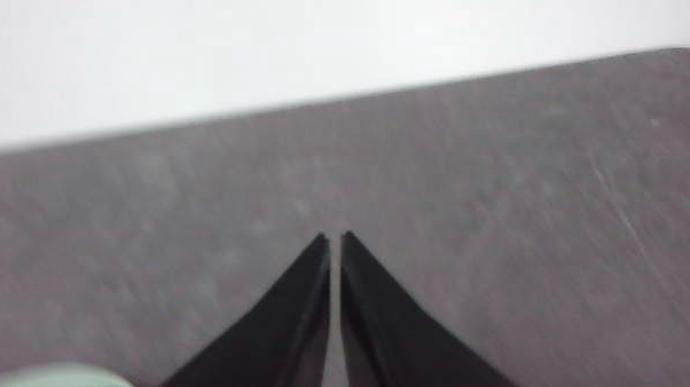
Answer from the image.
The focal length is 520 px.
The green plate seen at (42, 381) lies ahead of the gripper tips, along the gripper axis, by 14.1 centimetres.
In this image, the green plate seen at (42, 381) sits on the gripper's left.
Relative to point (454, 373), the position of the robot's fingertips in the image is higher.
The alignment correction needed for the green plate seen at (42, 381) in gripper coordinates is 18.3 centimetres to the left and 19.6 centimetres down.
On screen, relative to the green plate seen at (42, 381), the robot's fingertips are higher.
